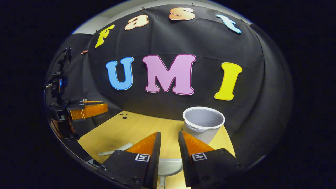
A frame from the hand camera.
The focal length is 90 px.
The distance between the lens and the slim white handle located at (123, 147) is 333 millimeters.
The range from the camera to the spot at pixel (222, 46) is 380 millimeters.
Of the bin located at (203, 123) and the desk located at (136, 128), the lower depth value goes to the bin.
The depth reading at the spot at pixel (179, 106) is 646 millimeters.
